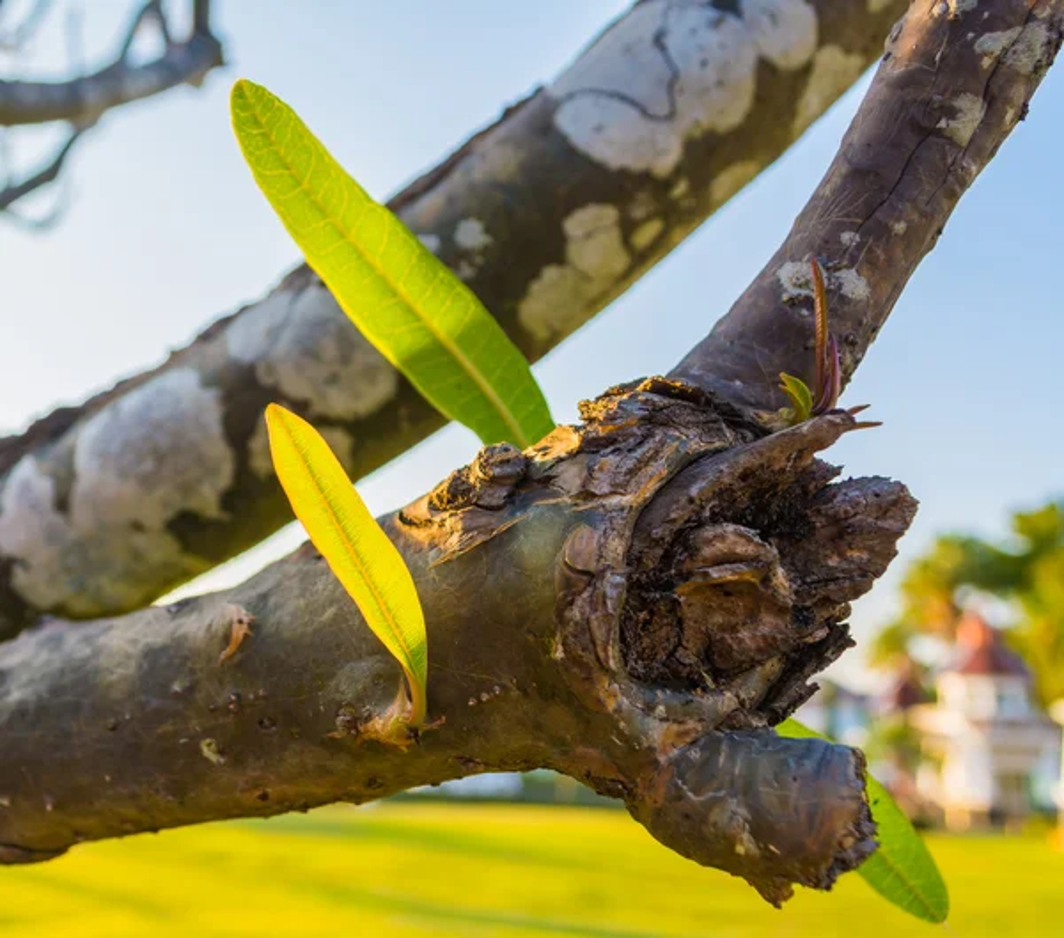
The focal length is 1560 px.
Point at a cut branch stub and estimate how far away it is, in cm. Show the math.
Location: (696, 614)
Edge pixels: (600, 398), (820, 887)
Apparent size = √((820 − 600)² + (887 − 398)²) = 536 px
Actual size ≈ 12.1 cm
Distance = focal length × actual size / apparent size = 1560 × 12.1 / 536 = 35.2 cm
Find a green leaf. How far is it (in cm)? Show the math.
Location: (391, 281)
Edge pixels: (234, 85), (532, 440)
Apparent size = √((532 − 234)² + (440 − 85)²) = 463 px
Actual size ≈ 12.4 cm
Distance = focal length × actual size / apparent size = 1560 × 12.4 / 463 = 41.8 cm
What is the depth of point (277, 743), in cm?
37.6
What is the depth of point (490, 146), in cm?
51.3
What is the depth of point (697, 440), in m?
0.36
